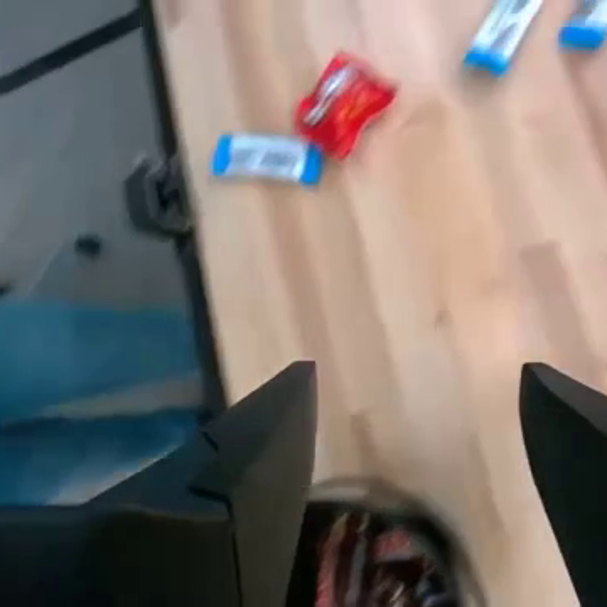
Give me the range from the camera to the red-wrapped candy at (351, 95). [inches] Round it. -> Around 17 inches.
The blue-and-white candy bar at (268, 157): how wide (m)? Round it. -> Around 0.03 meters.
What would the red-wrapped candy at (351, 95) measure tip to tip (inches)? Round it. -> Around 3 inches.
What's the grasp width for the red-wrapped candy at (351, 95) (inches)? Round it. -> Around 2 inches.
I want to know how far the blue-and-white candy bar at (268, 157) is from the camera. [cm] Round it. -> Around 44 centimeters.
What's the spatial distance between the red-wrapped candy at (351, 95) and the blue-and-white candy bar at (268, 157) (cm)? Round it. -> Around 8 centimeters.
